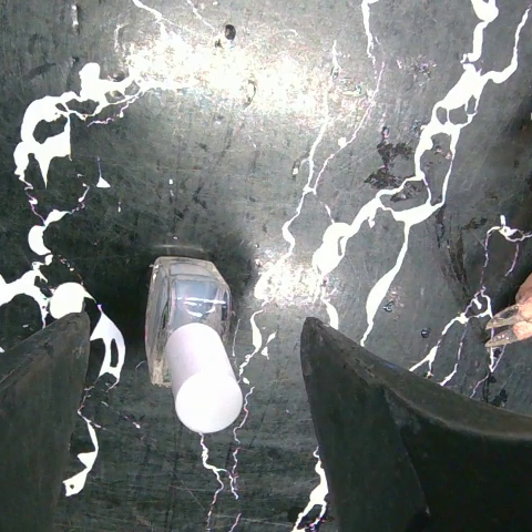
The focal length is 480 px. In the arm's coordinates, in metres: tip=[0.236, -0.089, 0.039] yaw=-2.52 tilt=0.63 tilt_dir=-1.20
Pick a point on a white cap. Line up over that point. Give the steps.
White cap: at (205, 381)
Where the gripper would land: (192, 327)
Error right in the image ≈ -0.003 m
Error up in the image ≈ 0.004 m
Image right, in the arm's axes = (cos(yaw), sin(yaw)) = (cos(-2.52), sin(-2.52)) = (-0.813, -0.582)
Image up, in the arm's axes = (-sin(yaw), cos(yaw)) = (0.582, -0.813)
Move = error right * image right + error up * image up = -0.003 * (-0.813, -0.582) + 0.004 * (0.582, -0.813) = (0.005, -0.002) m
Target = tip + move = (0.236, -0.089) + (0.005, -0.002) = (0.241, -0.091) m
Length of the move = sqrt(0.005^2 + (-0.002)^2) = 0.005 m
Lined up already (within 0.02 m)? 0.005 < 0.02, so yes
